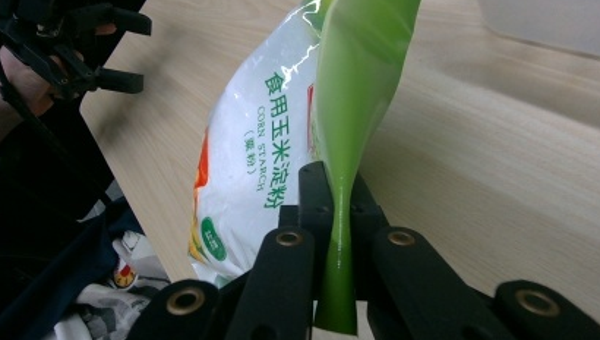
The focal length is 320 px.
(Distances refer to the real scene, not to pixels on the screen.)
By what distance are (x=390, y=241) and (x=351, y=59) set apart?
57 mm

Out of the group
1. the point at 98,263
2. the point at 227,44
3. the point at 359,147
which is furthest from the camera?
the point at 98,263

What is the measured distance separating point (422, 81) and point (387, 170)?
0.202ft

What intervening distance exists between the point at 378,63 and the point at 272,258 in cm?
7.0

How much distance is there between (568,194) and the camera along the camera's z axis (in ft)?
0.471

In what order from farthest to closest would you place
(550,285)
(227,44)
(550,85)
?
(227,44) > (550,85) > (550,285)

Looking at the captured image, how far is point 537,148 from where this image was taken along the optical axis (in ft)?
0.509

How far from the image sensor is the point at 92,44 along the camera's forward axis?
37.3 cm

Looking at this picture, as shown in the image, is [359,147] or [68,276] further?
[68,276]

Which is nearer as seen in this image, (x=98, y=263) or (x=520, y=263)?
(x=520, y=263)

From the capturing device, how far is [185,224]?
277 millimetres

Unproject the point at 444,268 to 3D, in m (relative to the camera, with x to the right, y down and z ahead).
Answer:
(0.028, 0.019, 0.062)

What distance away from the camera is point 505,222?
15.3 centimetres

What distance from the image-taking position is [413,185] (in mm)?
182

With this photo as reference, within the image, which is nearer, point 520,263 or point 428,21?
point 520,263

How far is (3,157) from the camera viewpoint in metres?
0.371

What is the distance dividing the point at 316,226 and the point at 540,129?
0.468ft

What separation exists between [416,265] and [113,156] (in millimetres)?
416

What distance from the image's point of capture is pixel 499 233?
153 mm

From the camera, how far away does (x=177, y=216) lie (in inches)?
11.28

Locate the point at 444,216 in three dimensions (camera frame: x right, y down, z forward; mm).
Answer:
(76, 24, 168)

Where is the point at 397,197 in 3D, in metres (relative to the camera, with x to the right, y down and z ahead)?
(0.057, 0.016, 0.185)

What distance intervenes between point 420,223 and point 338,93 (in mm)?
107
